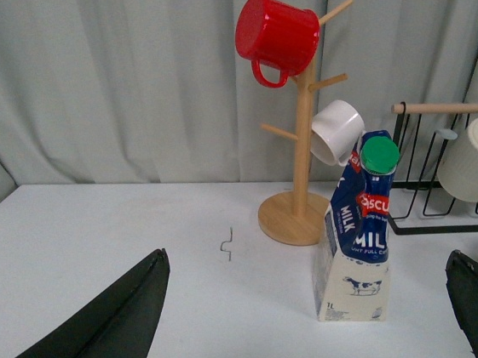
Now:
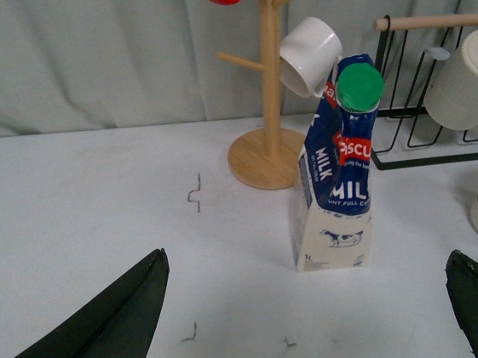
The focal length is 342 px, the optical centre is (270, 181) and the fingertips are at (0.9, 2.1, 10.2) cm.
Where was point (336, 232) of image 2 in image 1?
[358, 279]
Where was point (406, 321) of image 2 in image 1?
out of view
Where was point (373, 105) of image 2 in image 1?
[391, 168]
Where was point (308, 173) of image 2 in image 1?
[333, 227]
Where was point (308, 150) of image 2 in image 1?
[333, 207]
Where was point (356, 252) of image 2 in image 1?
[375, 303]
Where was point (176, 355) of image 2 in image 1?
out of view
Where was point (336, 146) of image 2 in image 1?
[359, 204]
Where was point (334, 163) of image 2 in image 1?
[357, 218]
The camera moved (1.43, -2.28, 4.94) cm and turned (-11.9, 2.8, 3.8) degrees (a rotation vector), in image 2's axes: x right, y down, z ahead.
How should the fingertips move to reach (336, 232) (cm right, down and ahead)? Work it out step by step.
Match in image 1: (358, 279)
Lens distortion: small
Without the rotation = (358, 279) rotated by (11.9, -2.8, -3.8) degrees = (341, 200)
Disparity in y = 200 - 232 = -32 px
Pixels from centre = 200 - 181 = 19 px
Depth = (focal length * move down - pixels from centre * move ahead) / disparity = (342 * (-2.28) - 19 * 4.94) / (-32) = (-779.76 - 93.86) / (-32) = -873.62 / (-32) = 27.3 cm
Right of the camera = (x - centre x) * depth / focal length = (336 - 270) * 27.3 / 342 = 5.3 cm
Down from the camera = (y - centre y) * depth / focal length = (232 - 181) * 27.3 / 342 = 4.1 cm
From the fingertips = (right, down, depth) - fingertips = (5.3, 4.1, 27.3) - (0.9, 2.1, 10.2) = (4.4, 2.0, 17.1) cm
Would the fingertips close on that exact spot? no
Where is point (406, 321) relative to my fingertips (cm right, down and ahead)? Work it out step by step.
Match in image 1: out of view, so can't triangulate
Depth by eye ~ 30.7 cm
Right of the camera ~ 12.4 cm
Down from the camera ~ 12.8 cm
From the fingertips = (right, down, depth) - fingertips = (12.4, 12.8, 30.7) - (0.9, 2.1, 10.2) = (11.5, 10.7, 20.5) cm
Would the fingertips close on that exact spot? no
